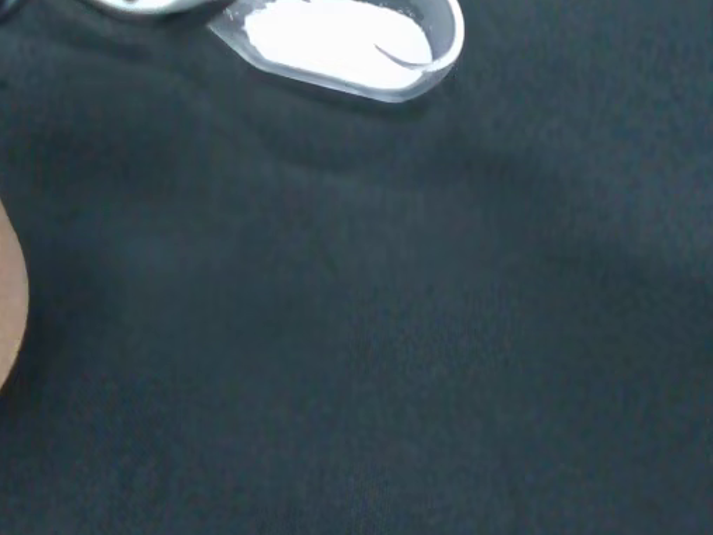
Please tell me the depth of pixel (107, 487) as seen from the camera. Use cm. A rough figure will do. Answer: ~17 centimetres
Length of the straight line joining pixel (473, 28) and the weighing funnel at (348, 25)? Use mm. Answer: ~36 millimetres
